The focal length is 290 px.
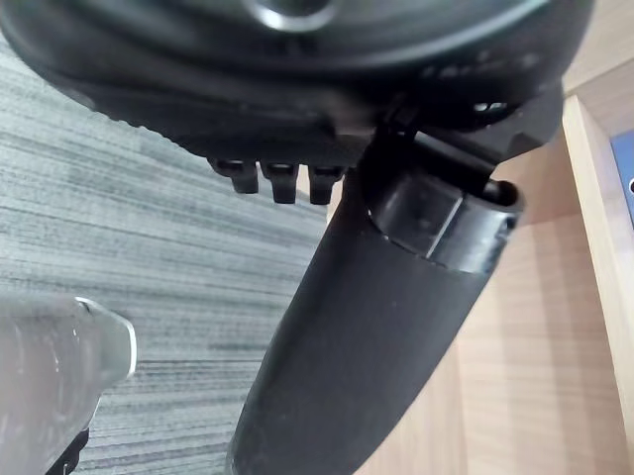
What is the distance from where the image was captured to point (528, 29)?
3.8 centimetres

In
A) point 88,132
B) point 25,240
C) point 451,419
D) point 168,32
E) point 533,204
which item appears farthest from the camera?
point 451,419

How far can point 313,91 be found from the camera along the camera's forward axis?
0.046 m

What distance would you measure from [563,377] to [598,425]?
0.086 m

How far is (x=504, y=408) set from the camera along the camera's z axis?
0.624m

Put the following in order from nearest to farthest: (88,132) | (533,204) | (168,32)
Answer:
(168,32) < (88,132) < (533,204)

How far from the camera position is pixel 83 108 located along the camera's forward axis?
0.451 meters

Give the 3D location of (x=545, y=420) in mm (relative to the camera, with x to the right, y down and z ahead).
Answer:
(416, 323, 567)

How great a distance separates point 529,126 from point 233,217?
536mm

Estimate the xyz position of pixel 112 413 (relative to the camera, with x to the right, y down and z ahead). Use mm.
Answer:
(-288, 214, 394)

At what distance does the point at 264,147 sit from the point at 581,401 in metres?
0.717

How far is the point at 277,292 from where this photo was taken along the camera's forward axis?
567 mm

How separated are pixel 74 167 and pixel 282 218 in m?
0.332

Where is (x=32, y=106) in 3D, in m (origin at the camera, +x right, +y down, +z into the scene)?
(-0.422, -0.208, 0.414)

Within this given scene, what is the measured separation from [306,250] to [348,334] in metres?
0.578

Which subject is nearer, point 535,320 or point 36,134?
point 36,134

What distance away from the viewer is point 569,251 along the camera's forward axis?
58.0 cm

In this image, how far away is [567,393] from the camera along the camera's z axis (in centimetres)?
54.7

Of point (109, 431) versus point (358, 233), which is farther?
point (109, 431)

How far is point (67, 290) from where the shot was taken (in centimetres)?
39.5

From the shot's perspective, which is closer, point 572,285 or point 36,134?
point 36,134

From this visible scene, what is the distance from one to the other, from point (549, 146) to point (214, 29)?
0.495 metres

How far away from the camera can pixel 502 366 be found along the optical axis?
2.106 ft
